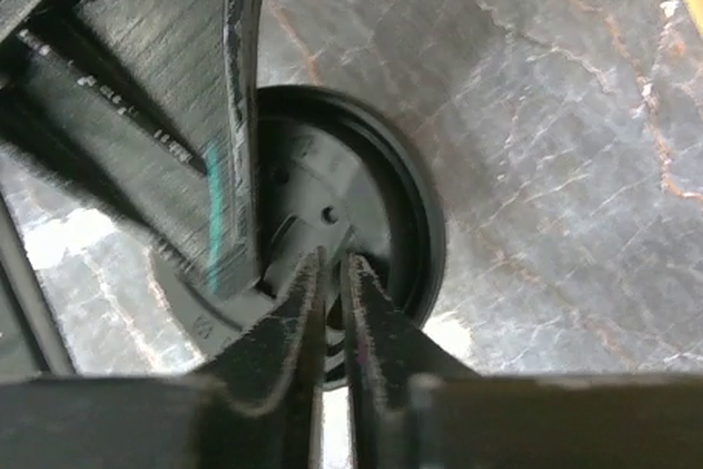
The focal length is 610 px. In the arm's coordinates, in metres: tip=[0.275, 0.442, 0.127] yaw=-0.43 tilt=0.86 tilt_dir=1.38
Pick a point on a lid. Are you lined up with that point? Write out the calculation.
Lid: pixel (369, 207)
Where the gripper would land if lowered straight down: (334, 269)
Error right in the picture ≈ 0.008 m
Error up in the picture ≈ 0.015 m
Picture right, in the arm's axes = (cos(yaw), sin(yaw)) = (cos(-0.43), sin(-0.43)) = (0.909, -0.417)
Picture up, in the arm's axes = (-sin(yaw), cos(yaw)) = (0.417, 0.909)
Move = error right × picture right + error up × picture up = 0.008 × (0.909, -0.417) + 0.015 × (0.417, 0.909) = (0.014, 0.010) m
Target = tip + move = (0.275, 0.442) + (0.014, 0.010) = (0.289, 0.452) m
Distance to move = √(0.014² + 0.010²) = 0.017 m
Lined up (within 0.02 m)? 0.017 < 0.02, so yes
